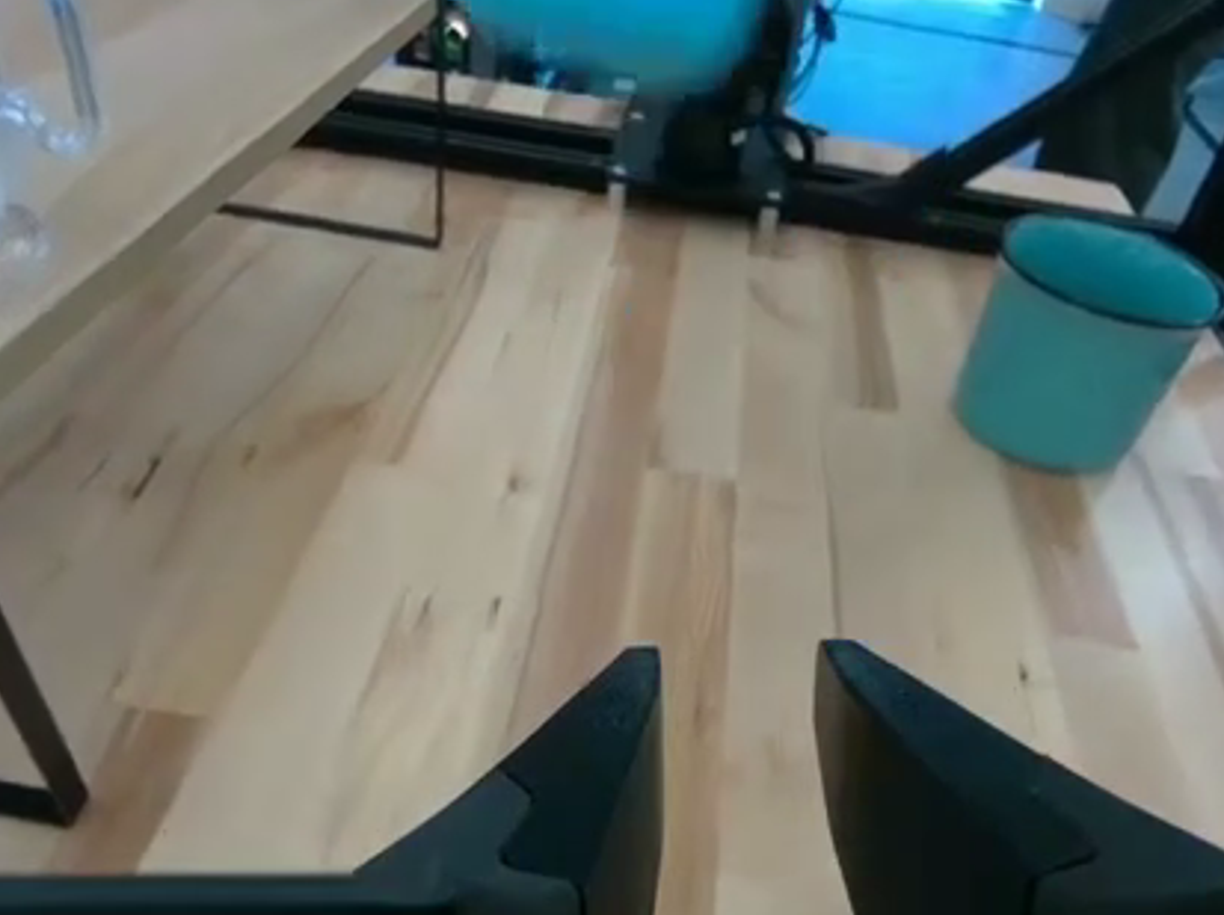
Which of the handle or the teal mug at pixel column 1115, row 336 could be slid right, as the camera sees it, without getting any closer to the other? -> the teal mug
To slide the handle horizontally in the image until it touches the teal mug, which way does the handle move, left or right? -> right
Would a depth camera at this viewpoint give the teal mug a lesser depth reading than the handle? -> no
